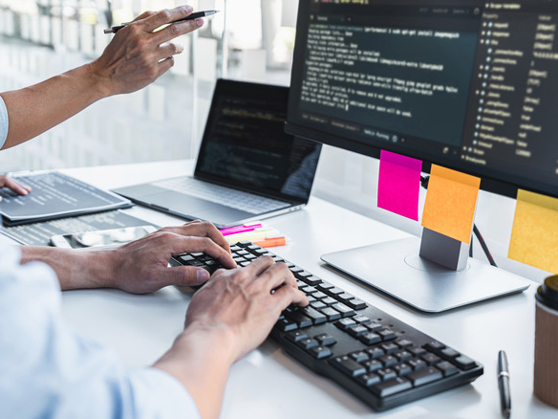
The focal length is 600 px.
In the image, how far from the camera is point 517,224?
0.71 metres

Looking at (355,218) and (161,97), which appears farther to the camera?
(161,97)

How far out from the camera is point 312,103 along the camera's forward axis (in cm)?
101

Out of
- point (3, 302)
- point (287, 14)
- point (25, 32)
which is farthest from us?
point (25, 32)

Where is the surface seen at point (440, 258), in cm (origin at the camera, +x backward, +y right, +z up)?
(-91, 24, -7)

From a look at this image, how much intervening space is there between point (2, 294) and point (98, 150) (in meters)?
2.95

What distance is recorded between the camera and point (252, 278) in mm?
709

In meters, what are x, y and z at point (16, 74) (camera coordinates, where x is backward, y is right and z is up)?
(-3.22, -1.42, 0.73)

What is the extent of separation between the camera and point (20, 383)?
0.36 m

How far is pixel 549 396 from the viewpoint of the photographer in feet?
1.88

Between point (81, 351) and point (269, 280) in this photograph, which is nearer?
point (81, 351)

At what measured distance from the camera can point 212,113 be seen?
4.63 ft

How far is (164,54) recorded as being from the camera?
3.71ft

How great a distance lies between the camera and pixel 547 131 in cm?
68

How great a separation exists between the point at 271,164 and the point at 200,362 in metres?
0.79

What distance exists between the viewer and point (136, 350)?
649mm

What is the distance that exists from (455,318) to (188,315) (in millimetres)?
341

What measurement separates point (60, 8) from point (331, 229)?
2.48m

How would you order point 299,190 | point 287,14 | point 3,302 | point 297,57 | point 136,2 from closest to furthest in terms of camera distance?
point 3,302
point 297,57
point 299,190
point 287,14
point 136,2

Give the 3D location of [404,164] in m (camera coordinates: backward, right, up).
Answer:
(-0.87, 0.18, 0.07)

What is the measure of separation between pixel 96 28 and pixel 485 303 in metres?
2.56

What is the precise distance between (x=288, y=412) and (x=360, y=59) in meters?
0.56

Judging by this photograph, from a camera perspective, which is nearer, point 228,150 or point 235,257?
point 235,257
